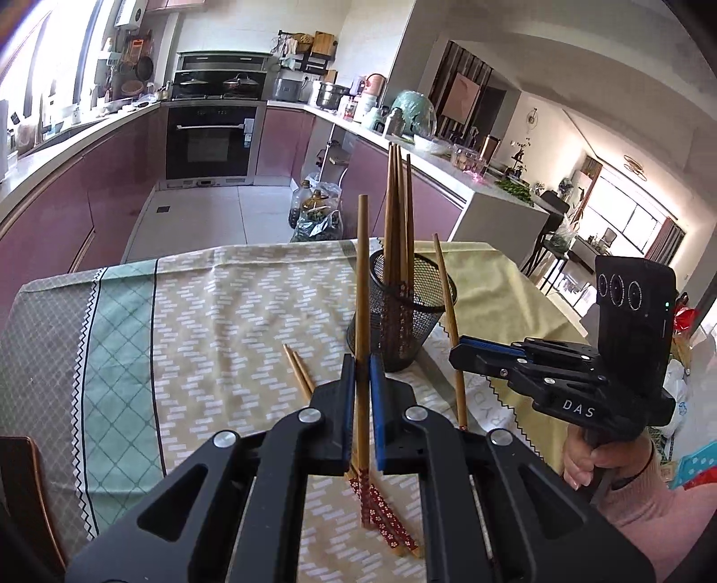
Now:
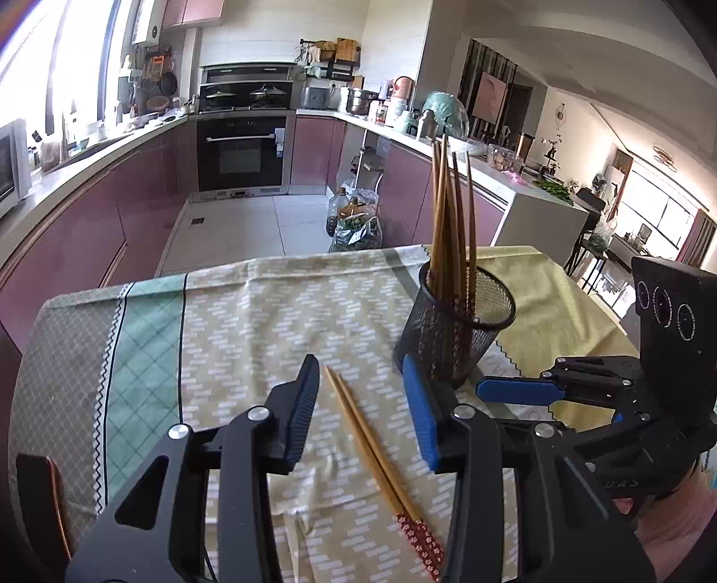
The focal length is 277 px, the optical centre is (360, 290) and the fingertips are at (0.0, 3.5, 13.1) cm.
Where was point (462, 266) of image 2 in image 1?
[409, 255]
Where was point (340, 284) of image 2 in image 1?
[298, 271]
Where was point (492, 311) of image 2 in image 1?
[436, 296]
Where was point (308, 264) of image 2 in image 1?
[269, 252]
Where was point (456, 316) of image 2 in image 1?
[403, 301]
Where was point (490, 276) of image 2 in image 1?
[430, 263]
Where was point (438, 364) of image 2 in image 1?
[385, 344]
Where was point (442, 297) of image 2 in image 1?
[389, 283]
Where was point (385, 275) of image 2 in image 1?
[341, 264]
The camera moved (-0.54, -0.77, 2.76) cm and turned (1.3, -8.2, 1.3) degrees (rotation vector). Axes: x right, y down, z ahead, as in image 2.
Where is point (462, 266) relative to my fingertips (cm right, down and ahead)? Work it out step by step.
Match in image 1: (409, 255)
Lens distortion: too large to triangulate
Depth by eye ≈ 23.9 cm
Right of the camera ≈ 9.3 cm
Down from the camera ≈ -2.2 cm
Offset = (right, down, depth) - fingertips = (9.3, -2.2, 23.9) - (0.0, 3.5, 13.1) = (9.3, -5.7, 10.8) cm
Would closing now pinch that exact spot? no
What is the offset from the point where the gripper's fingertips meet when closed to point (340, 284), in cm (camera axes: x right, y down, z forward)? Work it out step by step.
Match in image 1: (298, 271)
Lens distortion: small
Corrected for the turn = (298, 271) rotated by (-1.3, 8.2, -1.3) degrees = (338, 279)
Parallax in y = 279 - 284 = -5 px, too small to triangulate
Depth by eye ≈ 34.4 cm
Right of the camera = (x - centre x) · depth / focal length = (340 - 360) · 34.4 / 277 = -2.5 cm
Down from the camera = (y - centre y) · depth / focal length = (284 - 290) · 34.4 / 277 = -0.7 cm
Offset = (right, down, depth) - fingertips = (-2.5, -0.7, 34.4) - (0.0, 3.5, 13.1) = (-2.5, -4.2, 21.3) cm
Would closing now pinch that exact spot? no
